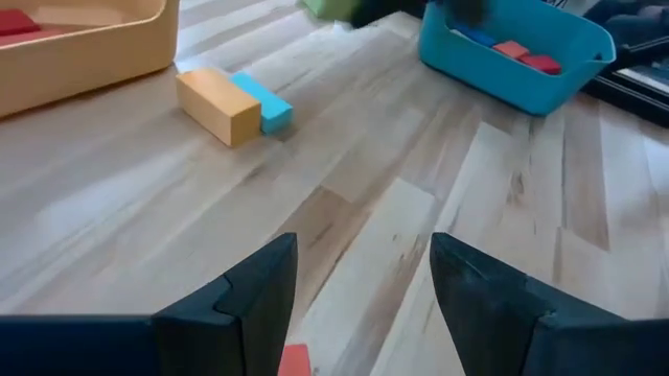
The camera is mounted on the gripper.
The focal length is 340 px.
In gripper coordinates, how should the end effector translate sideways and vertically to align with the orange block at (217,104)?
0.094m to the left; 0.031m up.
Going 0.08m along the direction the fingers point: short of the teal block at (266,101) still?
Yes.
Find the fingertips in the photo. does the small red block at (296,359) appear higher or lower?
Lower.
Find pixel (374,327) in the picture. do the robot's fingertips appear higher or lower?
Higher.
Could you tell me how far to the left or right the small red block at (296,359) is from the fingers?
0.029m to the left.
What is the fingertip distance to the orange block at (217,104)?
Roughly 0.177m.
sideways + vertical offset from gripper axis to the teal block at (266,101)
0.068m to the left; 0.030m up.
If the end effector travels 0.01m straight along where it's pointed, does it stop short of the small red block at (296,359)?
Yes.
